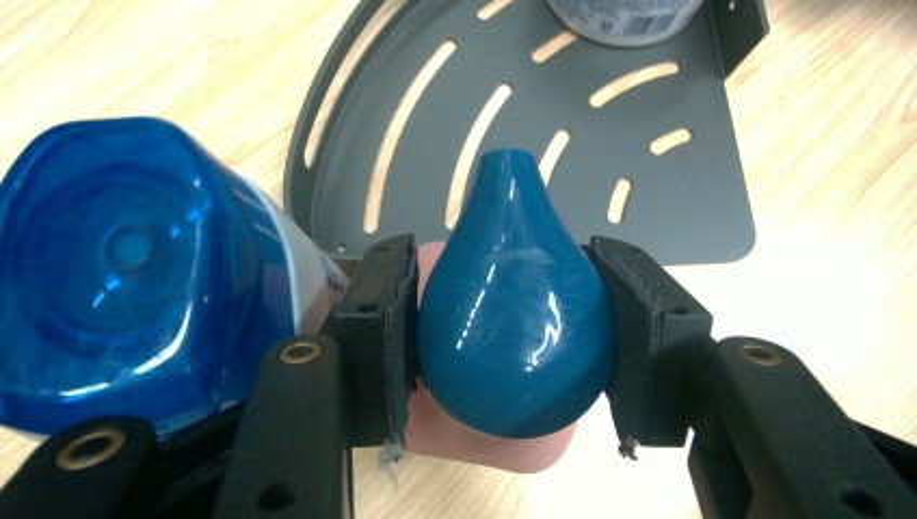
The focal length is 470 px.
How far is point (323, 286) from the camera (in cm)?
8.3
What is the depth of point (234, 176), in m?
0.071
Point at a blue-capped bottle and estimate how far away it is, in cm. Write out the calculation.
Position in the image: (163, 275)
Edges: (173, 126), (173, 431)
Span in the image = 431 − 126 = 305 px
Physical span ≈ 3.9 cm
Distance = focal length × physical span / span in the image = 470 × 3.9 / 305 = 6.0 cm
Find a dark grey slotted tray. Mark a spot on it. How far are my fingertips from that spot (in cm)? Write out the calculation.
Where the fingertips would meet: at (498, 291), depth ≈ 11.4 cm
Dark grey slotted tray: at (686, 219), depth ≈ 23.6 cm
Ahead = object depth − fingertip depth = 23.6 − 11.4 = 12.2 cm
Right of the fingertips ≈ 10.5 cm
Down from the fingertips ≈ -2.8 cm
Straight-line distance = √(ahead² + right² + down²) = √(12.2² + 10.5² + (-2.8)²) = 16.3 cm
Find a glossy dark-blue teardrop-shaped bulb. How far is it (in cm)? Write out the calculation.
Position in the image: (517, 318)
Edges: (417, 350), (585, 256)
Span in the image = √((585 − 417)² + (350 − 256)²) = 193 px
Physical span ≈ 3.8 cm
Distance = focal length × physical span / span in the image = 470 × 3.8 / 193 = 9.3 cm
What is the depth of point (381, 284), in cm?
8.6
